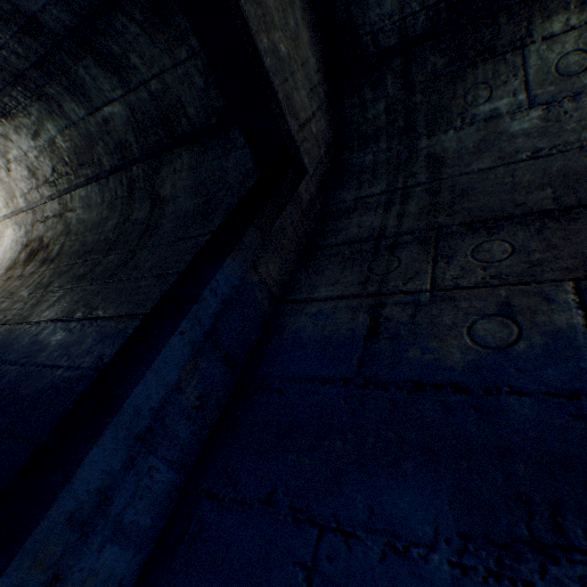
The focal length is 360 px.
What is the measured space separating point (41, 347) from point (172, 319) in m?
1.47

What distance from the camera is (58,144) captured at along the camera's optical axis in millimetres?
3165

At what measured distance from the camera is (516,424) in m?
0.74

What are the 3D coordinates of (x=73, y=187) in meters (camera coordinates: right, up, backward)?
(-2.05, 0.99, -3.30)

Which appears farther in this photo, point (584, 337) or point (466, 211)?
point (466, 211)

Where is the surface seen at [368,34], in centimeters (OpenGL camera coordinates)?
(38, 134, -189)

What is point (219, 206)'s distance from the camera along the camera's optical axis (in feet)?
7.59

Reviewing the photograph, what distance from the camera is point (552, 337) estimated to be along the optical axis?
84cm

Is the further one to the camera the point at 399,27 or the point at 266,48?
the point at 399,27

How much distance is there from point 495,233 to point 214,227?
1514 millimetres

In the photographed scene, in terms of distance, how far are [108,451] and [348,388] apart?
569mm

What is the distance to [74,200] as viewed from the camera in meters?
3.34

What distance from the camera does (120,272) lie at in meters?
2.33

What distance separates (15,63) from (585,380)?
3.64 metres

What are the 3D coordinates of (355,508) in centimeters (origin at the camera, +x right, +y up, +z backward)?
(12, -43, -73)

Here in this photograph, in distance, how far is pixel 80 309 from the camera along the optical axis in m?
2.14

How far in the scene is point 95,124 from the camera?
289 centimetres

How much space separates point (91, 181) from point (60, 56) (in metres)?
0.97

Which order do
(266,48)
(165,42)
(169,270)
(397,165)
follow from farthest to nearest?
(165,42) > (169,270) > (397,165) > (266,48)

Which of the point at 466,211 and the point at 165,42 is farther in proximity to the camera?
the point at 165,42

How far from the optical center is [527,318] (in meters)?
0.90

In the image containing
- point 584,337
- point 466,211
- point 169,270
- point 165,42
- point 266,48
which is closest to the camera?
point 584,337

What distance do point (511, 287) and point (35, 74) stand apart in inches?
134
